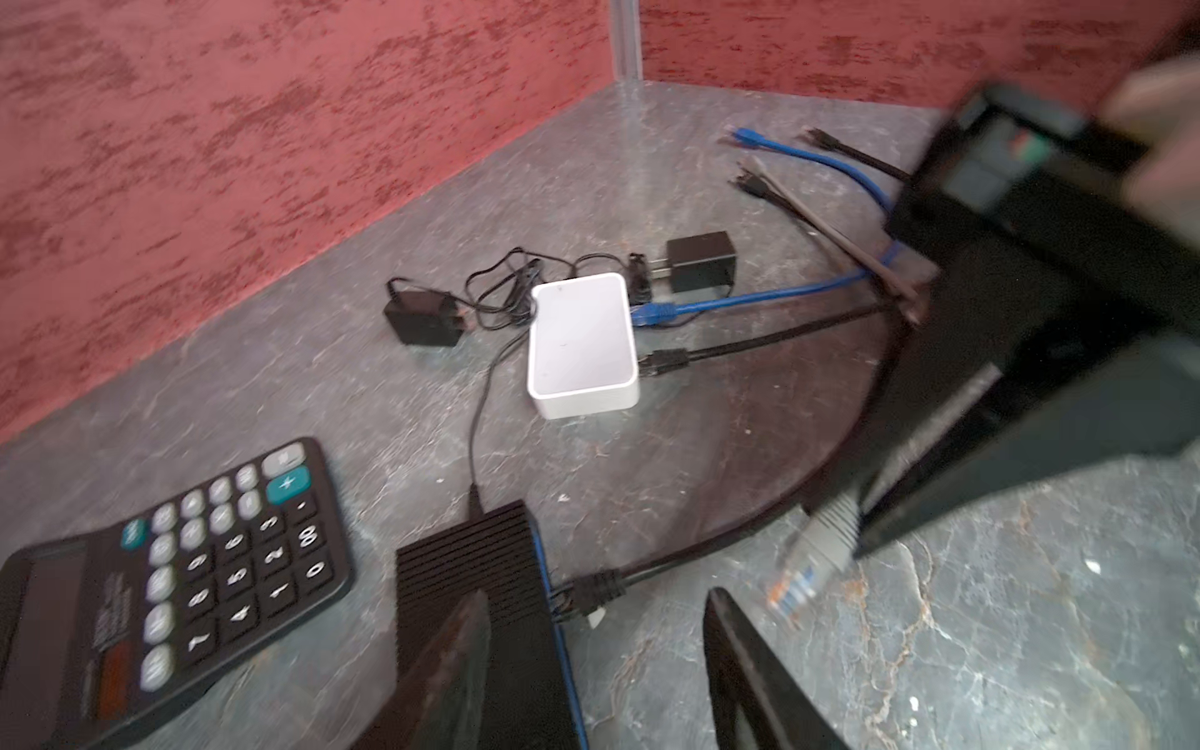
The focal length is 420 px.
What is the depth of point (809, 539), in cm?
11.7
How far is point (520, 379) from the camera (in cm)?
30.5
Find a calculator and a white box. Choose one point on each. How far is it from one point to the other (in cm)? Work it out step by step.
Calculator: at (139, 605), depth ≈ 21.1 cm
White box: at (581, 332), depth ≈ 28.8 cm
Difference across the image ≈ 25.6 cm
Depth difference = 28.8 − 21.1 = 7.7 cm
Total distance = √(difference across the image² + depth difference²) = √(25.6² + 7.7²) = 26.7 cm
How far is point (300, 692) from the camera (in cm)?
19.7
